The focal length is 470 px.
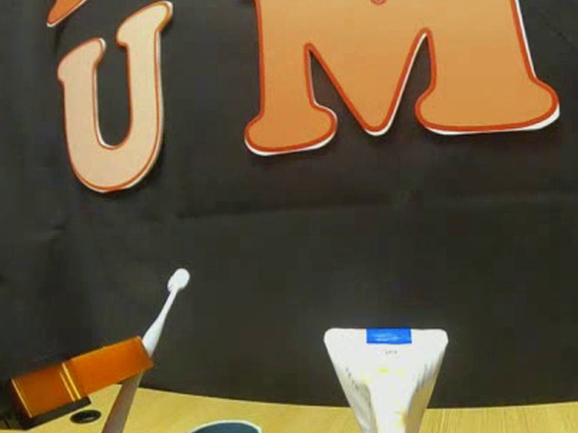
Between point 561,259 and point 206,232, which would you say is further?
point 206,232

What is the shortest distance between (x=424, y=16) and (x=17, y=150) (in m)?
0.773

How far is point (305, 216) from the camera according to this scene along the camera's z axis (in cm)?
53.9

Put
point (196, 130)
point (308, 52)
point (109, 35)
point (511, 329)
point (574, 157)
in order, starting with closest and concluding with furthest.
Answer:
1. point (574, 157)
2. point (511, 329)
3. point (308, 52)
4. point (196, 130)
5. point (109, 35)

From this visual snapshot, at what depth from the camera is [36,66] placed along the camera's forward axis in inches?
30.71

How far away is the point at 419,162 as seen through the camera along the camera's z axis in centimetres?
46.7

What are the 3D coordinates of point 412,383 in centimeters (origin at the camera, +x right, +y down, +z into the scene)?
(4.1, 6.5, 14.3)

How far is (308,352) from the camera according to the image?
1.854 feet

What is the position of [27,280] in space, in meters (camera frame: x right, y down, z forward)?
(-0.521, 0.124, 0.787)

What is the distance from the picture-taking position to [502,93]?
413 millimetres

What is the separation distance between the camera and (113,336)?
29.27 inches

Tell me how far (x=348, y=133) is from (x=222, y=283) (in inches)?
11.06

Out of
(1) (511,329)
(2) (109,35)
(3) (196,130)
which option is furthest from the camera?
(2) (109,35)

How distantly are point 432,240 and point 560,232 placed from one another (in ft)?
0.453

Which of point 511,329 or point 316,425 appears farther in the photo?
point 316,425

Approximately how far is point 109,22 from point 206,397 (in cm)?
70.2

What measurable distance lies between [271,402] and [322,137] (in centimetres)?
41.5

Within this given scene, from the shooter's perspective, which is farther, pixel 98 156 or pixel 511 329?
pixel 98 156

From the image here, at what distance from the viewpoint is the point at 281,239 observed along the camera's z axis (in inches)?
21.99

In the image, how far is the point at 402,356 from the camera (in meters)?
0.157

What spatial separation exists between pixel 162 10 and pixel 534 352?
2.382ft

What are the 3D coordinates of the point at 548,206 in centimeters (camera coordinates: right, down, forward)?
(26.1, -1.6, 41.1)

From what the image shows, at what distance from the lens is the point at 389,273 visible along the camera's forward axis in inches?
19.75
